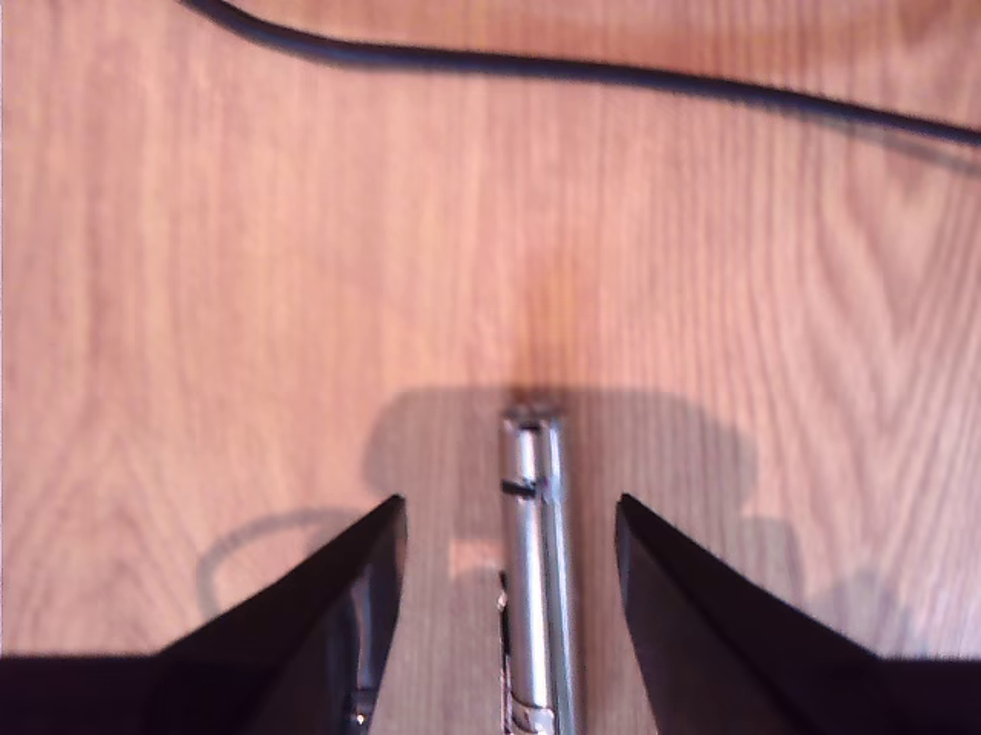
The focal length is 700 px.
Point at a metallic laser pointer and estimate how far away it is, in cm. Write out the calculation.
Position in the image: (540, 665)
Endpoints: (504, 571), (572, 570)
Size in pixels = √((572 − 504)² + (571 − 570)²) = 68 px
Actual size ≈ 1.6 cm
Depth = focal length × actual size ÷ size in pixels = 700 × 1.6 ÷ 68 = 16.5 cm
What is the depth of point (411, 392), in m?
0.168
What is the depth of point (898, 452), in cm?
18.9
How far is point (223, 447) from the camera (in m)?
0.164
